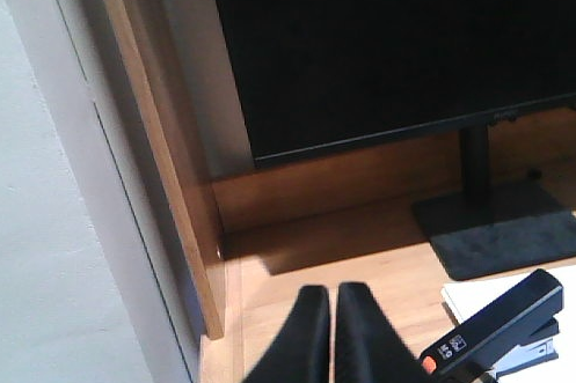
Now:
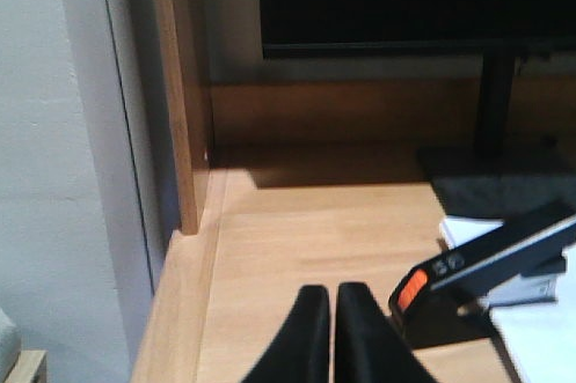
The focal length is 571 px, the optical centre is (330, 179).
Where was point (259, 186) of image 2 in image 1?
[272, 273]
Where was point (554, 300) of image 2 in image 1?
[555, 355]
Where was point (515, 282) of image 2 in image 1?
[516, 351]
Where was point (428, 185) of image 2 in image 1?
[427, 244]
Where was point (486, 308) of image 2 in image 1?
[494, 378]
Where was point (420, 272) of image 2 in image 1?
[428, 358]
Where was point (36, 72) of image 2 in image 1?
[57, 230]
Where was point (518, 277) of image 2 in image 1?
[517, 347]
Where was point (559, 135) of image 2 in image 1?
[543, 165]
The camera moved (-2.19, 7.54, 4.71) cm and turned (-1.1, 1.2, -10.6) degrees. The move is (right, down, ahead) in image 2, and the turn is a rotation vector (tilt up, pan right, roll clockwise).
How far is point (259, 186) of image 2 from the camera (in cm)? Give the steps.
Same point in image 1: (272, 273)
Lens distortion: small
With the camera's turn undone = (272, 273) rotated by (1.1, -1.2, 10.6) degrees = (245, 249)
Parallax in y = 249 − 186 = 63 px
Pixels from centre = 249 − 179 = 70 px
Depth = (focal length × move down − pixels from centre × move ahead) ÷ parallax = (571 × 7.54 − 70 × 4.71) ÷ 63 = (4305.34 − 329.7) ÷ 63 = 3975.64 ÷ 63 = 63.1 cm
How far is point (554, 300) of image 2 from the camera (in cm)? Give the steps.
Same point in image 1: (555, 355)
Lens distortion: small
With the camera's turn undone = (555, 355) rotated by (1.1, -1.2, 10.6) degrees = (505, 379)
Parallax in y = 379 − 300 = 79 px
Pixels from centre = 379 − 179 = 200 px
Depth = (focal length × move down − pixels from centre × move ahead) ÷ parallax = (571 × 7.54 − 200 × 4.71) ÷ 79 = (4305.34 − 942) ÷ 79 = 3363.34 ÷ 79 = 42.6 cm
